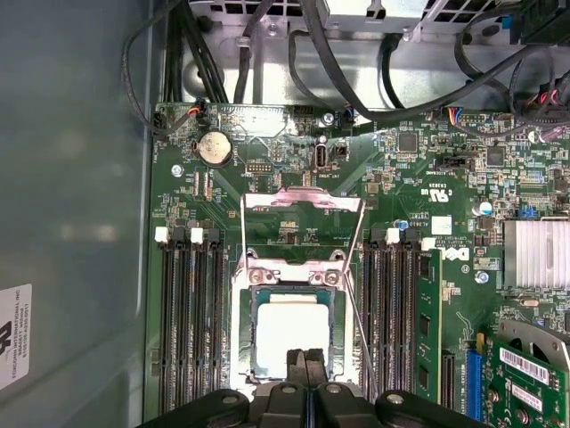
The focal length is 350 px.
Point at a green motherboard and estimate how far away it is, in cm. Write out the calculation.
Position in the image: (260, 231)
Edges: (149, 261), (504, 267)
Apparent span = √((504 − 149)² + (267 − 261)²) = 355 px
True span ≈ 22.8 cm
Depth = focal length × true span / apparent span = 350 × 22.8 / 355 = 22.5 cm
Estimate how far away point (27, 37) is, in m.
0.114
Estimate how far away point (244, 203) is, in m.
0.173
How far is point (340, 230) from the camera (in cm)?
22.5
